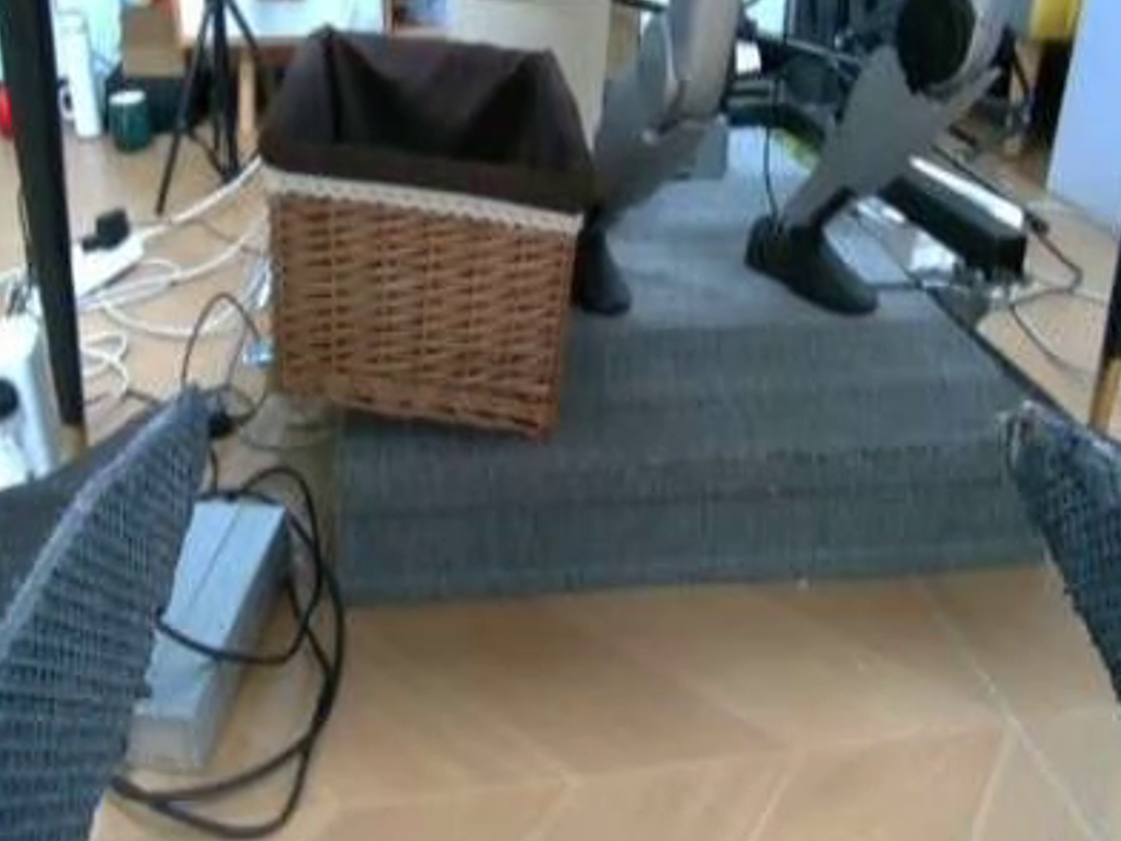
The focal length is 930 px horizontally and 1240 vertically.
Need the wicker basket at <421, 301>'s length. 285 mm.
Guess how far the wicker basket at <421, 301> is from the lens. 917 mm.
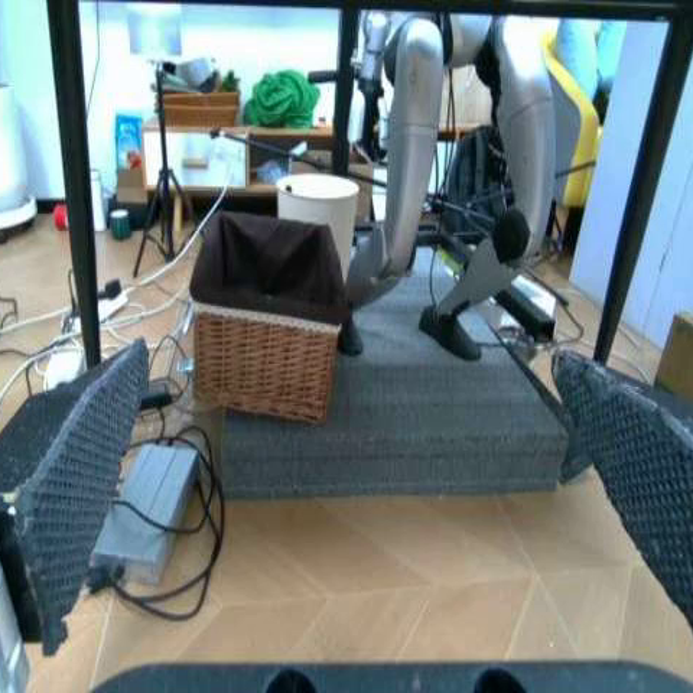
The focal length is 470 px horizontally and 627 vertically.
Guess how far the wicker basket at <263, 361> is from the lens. 984 mm.
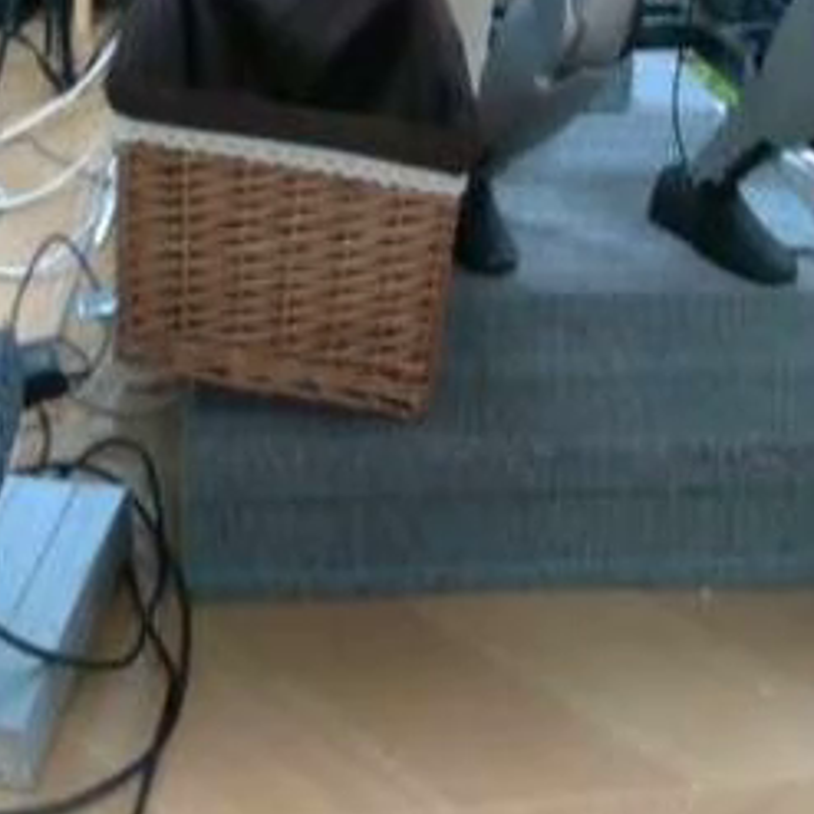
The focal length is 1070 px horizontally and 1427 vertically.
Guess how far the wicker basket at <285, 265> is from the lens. 943 mm.
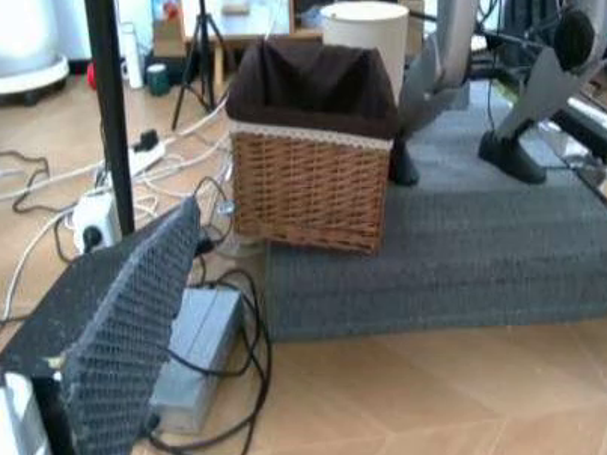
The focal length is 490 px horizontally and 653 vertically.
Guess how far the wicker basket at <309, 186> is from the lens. 938 mm.
